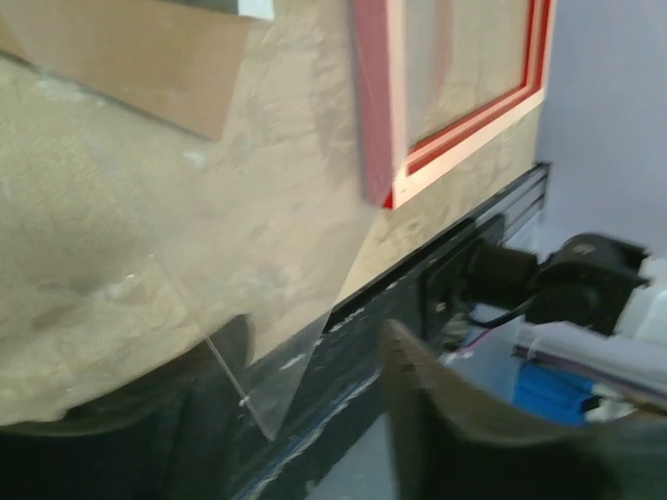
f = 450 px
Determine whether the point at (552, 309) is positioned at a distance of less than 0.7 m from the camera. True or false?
True.
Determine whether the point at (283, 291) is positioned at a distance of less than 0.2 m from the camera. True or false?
False.
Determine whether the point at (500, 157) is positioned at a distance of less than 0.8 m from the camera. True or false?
True.
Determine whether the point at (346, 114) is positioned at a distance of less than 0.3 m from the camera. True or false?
True.
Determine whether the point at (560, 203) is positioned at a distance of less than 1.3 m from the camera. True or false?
True.
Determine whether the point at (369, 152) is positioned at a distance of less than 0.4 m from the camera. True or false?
True.
